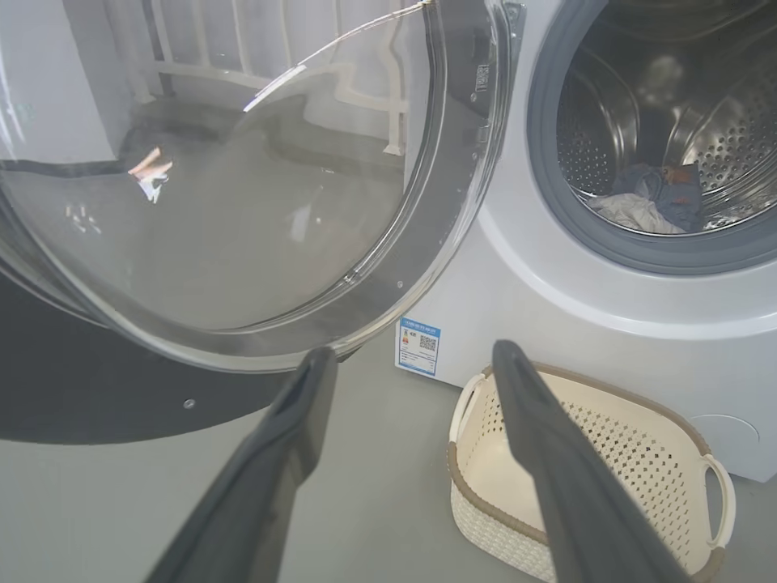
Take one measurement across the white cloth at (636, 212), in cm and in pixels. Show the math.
True size ≈ 11.5 cm
Endpoints: (594, 198), (674, 225)
Size in the image = √((674 − 594)² + (225 − 198)²) = 84 px
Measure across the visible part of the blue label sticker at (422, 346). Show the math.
True size ≈ 6.5 cm
Endpoints: (398, 343), (438, 349)
Size in the image = √((438 − 398)² + (349 − 343)²) = 40 px
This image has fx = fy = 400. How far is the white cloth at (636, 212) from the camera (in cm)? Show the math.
Distance from the camera = focal length × true size ÷ size in the image = 400 × 11.5 ÷ 84 = 54.8 cm
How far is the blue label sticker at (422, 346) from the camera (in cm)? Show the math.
Distance from the camera = focal length × true size ÷ size in the image = 400 × 6.5 ÷ 40 = 65.0 cm
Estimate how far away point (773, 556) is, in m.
0.466
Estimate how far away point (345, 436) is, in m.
0.577
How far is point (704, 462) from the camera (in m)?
0.445
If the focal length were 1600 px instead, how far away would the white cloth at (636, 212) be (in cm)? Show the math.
Distance from the camera = focal length × true size ÷ size in the image = 1600 × 11.5 ÷ 84 = 219.0 cm
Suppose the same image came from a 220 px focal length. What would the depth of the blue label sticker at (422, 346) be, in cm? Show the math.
Distance from the camera = focal length × true size ÷ size in the image = 220 × 6.5 ÷ 40 = 35.8 cm
